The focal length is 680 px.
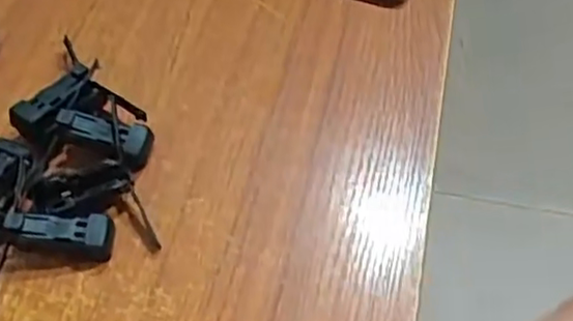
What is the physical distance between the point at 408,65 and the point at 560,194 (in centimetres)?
155.3

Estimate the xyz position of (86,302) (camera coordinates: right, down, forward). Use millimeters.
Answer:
(-93, 66, 319)

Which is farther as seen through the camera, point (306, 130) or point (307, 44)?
point (307, 44)

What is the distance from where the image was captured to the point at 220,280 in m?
0.325

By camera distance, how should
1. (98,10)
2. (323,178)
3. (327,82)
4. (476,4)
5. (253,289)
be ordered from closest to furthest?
(253,289) → (323,178) → (327,82) → (98,10) → (476,4)

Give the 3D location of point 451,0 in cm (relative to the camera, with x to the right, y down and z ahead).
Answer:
(10.4, -10.1, 42.4)

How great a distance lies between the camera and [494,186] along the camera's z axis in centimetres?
175.4

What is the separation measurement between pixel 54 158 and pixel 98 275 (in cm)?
7.9

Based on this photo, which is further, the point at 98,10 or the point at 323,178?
the point at 98,10

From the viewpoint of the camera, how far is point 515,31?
1.427 meters

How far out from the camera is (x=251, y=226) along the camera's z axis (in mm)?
340

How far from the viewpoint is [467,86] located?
1.501 metres

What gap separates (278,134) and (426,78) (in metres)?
0.096

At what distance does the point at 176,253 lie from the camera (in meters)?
0.333

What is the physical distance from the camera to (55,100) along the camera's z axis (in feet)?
1.209

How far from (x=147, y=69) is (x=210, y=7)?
0.068 metres

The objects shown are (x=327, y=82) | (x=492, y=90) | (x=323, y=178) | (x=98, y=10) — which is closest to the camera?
(x=323, y=178)

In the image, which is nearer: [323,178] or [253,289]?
[253,289]

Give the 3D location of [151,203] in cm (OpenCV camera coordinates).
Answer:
(-6.9, 2.2, 34.9)

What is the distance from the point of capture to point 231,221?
342 millimetres

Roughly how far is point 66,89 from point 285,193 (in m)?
0.134

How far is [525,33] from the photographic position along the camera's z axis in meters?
1.443

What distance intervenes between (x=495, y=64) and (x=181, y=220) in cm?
127.7
